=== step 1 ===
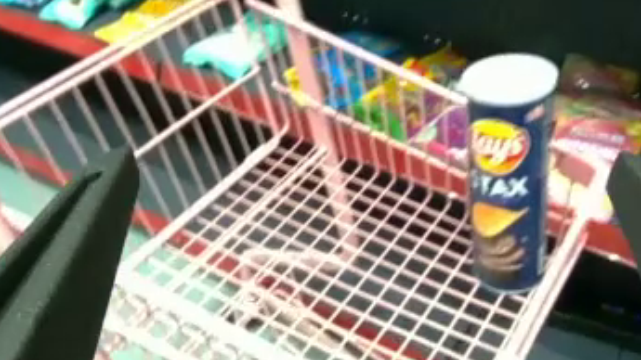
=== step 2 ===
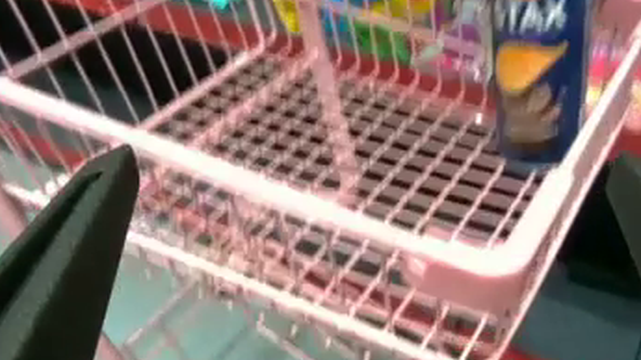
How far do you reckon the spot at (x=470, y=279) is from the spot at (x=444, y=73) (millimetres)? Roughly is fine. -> The spot at (x=470, y=279) and the spot at (x=444, y=73) are 527 millimeters apart.
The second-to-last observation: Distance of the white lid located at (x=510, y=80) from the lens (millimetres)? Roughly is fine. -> The camera sees the white lid located at (x=510, y=80) at a depth of 455 millimeters.
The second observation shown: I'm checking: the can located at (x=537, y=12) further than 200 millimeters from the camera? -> Yep.
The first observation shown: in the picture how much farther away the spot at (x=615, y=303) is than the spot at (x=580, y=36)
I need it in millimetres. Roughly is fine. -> Measured from the camera, the spot at (x=615, y=303) sits behind the spot at (x=580, y=36) by 153 millimeters.
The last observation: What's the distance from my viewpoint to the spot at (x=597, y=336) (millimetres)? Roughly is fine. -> The estimated depth of the spot at (x=597, y=336) from the camera is 921 millimeters.
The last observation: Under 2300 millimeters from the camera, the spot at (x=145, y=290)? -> Yep.
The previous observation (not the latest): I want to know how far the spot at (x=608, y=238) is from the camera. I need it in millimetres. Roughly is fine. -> Measured from the camera, the spot at (x=608, y=238) is 739 millimeters away.
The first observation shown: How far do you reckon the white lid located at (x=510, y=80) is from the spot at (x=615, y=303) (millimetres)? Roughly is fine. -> The spot at (x=615, y=303) lies at a distance from the white lid located at (x=510, y=80) of about 799 millimeters.
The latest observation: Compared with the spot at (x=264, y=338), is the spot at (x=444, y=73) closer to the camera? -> Yep.
